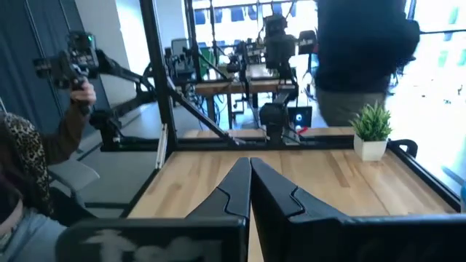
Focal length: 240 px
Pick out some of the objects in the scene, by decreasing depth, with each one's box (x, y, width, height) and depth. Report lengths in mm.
1. dark curtain: [0, 0, 109, 132], 2657 mm
2. gray chair: [0, 98, 100, 109], 895 mm
3. potted green plant: [350, 103, 42, 58], 652 mm

